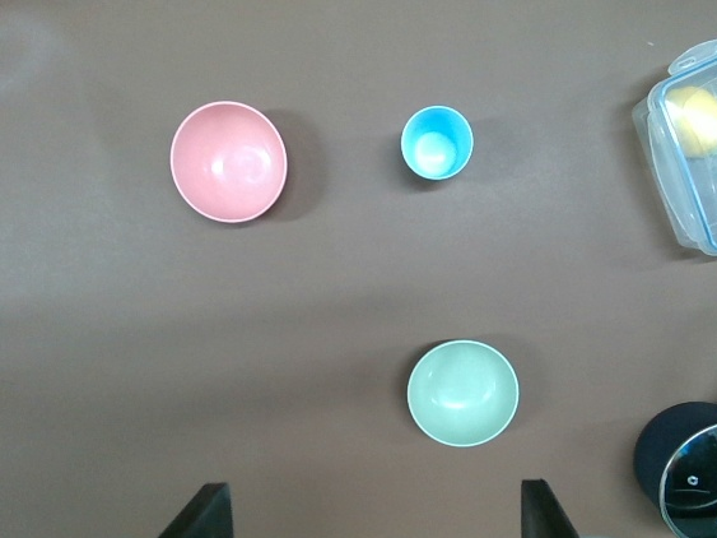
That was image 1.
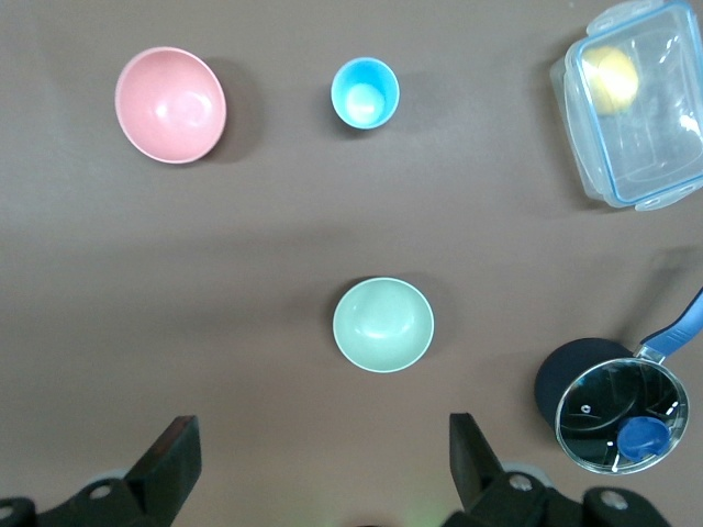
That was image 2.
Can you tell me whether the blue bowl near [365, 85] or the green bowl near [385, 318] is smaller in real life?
blue bowl

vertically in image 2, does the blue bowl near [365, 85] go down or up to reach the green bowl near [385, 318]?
down

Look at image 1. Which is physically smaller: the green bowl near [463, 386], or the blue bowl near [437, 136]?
blue bowl

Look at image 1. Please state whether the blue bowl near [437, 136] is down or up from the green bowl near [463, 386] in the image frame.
up

